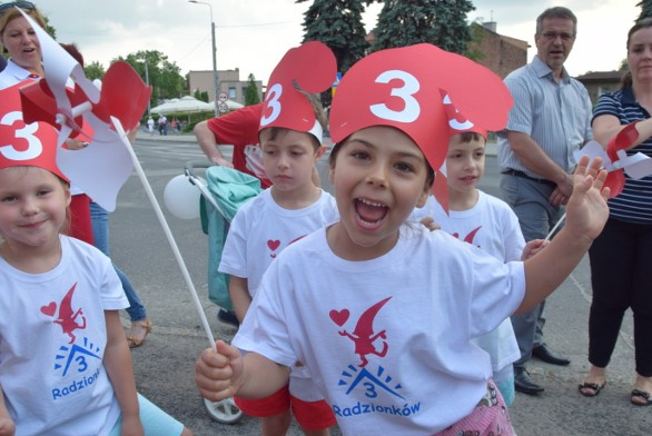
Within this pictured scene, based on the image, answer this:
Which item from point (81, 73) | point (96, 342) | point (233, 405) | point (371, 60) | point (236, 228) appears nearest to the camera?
point (81, 73)

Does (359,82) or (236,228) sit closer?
(359,82)

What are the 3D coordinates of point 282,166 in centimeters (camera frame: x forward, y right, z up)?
(241, -18, 21)

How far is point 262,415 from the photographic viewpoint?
2310 mm

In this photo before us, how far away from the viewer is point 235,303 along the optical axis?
250 cm

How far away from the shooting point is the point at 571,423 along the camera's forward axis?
3061mm

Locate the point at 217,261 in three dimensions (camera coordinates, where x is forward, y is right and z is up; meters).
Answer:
(3.00, -0.55, -0.22)

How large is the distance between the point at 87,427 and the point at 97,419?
1.5 inches

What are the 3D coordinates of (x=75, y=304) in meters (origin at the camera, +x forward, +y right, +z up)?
(1.92, -0.82, -0.28)

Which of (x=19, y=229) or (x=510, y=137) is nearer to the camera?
(x=19, y=229)

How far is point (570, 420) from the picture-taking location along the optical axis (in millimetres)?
3083

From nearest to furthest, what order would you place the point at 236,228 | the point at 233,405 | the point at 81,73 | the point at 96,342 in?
the point at 81,73
the point at 96,342
the point at 236,228
the point at 233,405

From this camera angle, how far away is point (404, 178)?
1473 mm

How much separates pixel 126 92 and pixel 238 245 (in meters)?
1.20

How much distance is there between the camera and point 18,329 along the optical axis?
181 cm

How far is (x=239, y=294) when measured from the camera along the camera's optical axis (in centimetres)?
249

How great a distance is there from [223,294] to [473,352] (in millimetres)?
1534

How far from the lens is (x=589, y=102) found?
3.82m

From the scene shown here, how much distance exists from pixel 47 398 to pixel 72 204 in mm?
1619

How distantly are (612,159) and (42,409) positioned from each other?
2.14 metres

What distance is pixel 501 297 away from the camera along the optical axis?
1.56 meters

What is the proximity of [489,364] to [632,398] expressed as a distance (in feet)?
6.74
